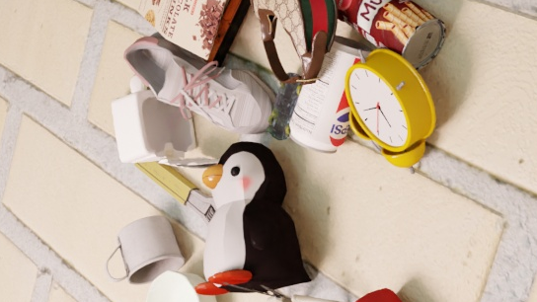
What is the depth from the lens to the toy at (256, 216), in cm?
114.4
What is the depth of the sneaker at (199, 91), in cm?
121.4
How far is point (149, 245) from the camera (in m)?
1.24
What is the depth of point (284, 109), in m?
1.15
